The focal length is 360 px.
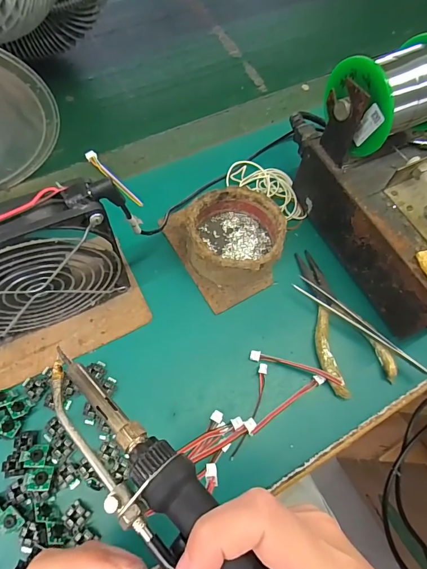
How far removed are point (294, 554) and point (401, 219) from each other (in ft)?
0.808

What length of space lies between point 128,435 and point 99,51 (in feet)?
1.564

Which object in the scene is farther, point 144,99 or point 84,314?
point 144,99

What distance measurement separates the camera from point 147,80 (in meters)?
0.441

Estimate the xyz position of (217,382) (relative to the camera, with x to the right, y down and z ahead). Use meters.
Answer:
(0.003, 0.079, 0.290)

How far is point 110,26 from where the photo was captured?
475 mm

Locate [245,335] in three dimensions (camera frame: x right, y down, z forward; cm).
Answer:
(2.8, 4.4, 30.8)

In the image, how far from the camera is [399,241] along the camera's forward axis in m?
0.273

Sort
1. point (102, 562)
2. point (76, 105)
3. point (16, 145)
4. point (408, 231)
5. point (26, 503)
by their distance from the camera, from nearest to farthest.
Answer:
point (102, 562) < point (26, 503) < point (408, 231) < point (16, 145) < point (76, 105)

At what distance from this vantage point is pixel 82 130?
0.401 m

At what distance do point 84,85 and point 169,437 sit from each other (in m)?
0.404

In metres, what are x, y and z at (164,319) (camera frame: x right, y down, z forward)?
(-0.042, 0.030, 0.310)

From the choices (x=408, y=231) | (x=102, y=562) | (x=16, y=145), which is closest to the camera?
(x=102, y=562)

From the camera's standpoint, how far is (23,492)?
0.244m

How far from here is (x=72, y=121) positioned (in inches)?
15.99

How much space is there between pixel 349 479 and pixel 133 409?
857 mm

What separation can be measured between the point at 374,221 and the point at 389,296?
0.212 feet

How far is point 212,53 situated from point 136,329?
379mm

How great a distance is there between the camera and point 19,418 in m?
0.261

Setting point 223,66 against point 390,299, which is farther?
point 223,66

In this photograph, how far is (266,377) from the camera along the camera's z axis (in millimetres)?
295

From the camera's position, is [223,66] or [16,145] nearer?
[16,145]

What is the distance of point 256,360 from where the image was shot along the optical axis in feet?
0.972
